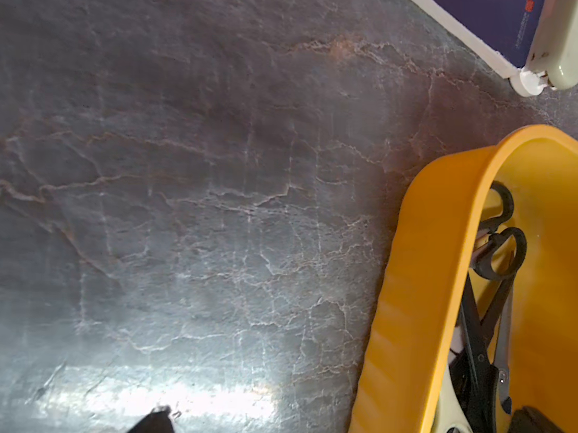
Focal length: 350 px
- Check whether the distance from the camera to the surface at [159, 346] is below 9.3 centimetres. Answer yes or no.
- no
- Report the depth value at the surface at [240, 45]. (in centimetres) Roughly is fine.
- about 16 centimetres
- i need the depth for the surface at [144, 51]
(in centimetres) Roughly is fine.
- about 15 centimetres
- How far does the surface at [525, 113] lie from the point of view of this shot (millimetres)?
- about 238 millimetres
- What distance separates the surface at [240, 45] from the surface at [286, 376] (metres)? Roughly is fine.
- about 0.15 metres
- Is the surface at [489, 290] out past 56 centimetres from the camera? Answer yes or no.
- no
